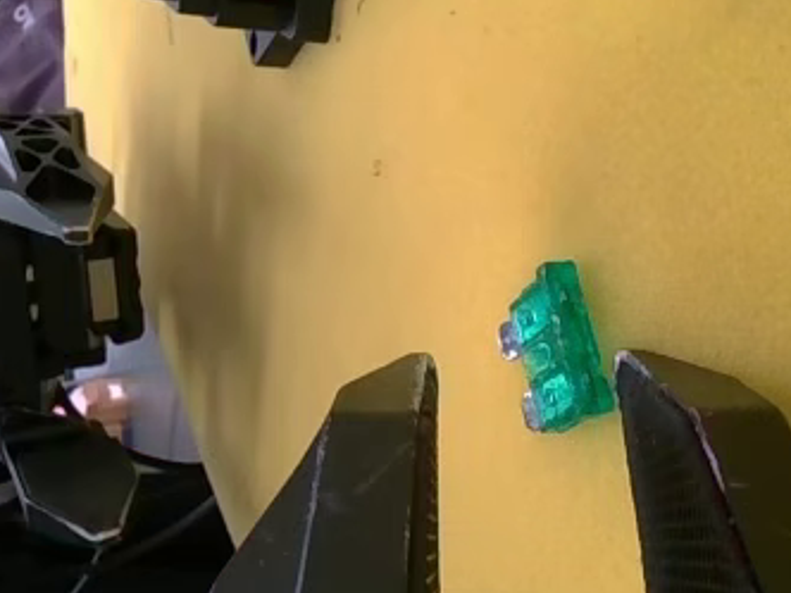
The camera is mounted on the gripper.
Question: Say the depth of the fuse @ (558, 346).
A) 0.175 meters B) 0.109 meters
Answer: B

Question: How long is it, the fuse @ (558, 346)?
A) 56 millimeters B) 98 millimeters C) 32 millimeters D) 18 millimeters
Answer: D

